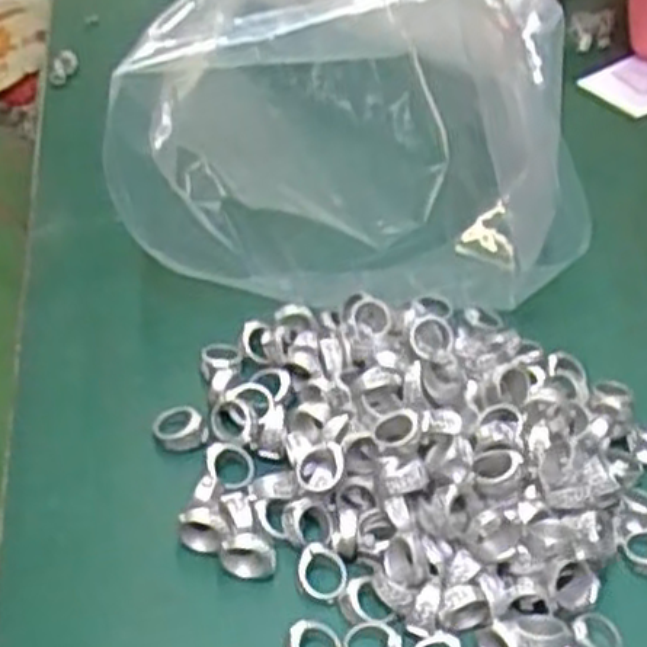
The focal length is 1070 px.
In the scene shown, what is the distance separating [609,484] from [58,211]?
1.087 feet

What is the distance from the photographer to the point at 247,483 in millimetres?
462

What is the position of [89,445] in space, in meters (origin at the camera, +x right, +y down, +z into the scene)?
(-0.107, 0.056, 0.481)

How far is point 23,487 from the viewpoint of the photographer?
45.8 cm

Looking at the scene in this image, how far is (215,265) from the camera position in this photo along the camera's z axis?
0.548 m

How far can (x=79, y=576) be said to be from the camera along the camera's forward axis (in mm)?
430

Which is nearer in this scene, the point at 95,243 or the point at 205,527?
the point at 205,527

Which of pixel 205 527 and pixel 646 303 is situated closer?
pixel 205 527

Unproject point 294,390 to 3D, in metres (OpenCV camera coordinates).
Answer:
(-0.014, 0.032, 0.502)

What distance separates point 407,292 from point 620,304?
4.67 inches

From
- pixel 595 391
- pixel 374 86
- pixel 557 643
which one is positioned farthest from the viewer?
pixel 374 86

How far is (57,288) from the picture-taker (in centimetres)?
56.3

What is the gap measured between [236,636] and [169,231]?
0.209 meters

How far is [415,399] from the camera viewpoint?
0.471 metres

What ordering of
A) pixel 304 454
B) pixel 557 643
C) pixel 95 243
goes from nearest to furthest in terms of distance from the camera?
1. pixel 557 643
2. pixel 304 454
3. pixel 95 243

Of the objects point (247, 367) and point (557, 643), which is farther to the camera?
point (247, 367)

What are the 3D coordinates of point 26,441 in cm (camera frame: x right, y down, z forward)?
(-13.6, 5.4, 48.1)

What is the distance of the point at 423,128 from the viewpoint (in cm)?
62.0

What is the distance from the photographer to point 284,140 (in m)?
0.677

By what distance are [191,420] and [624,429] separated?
20.3cm

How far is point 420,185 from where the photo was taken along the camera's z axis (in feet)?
2.018

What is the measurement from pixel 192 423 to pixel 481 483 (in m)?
0.135

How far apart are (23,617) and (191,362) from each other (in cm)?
15.5
